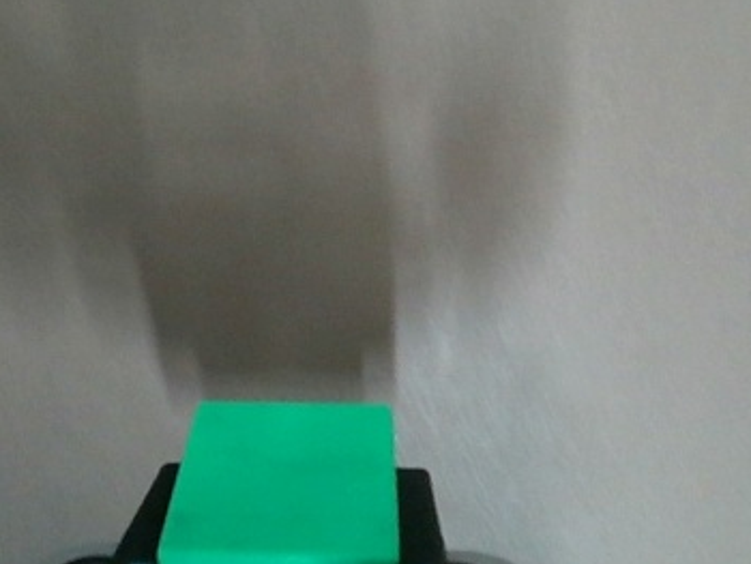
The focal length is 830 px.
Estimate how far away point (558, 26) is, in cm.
15.6
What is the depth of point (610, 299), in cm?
17.7
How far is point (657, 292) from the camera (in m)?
0.176
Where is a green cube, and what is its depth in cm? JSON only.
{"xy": [280, 547], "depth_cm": 12.0}
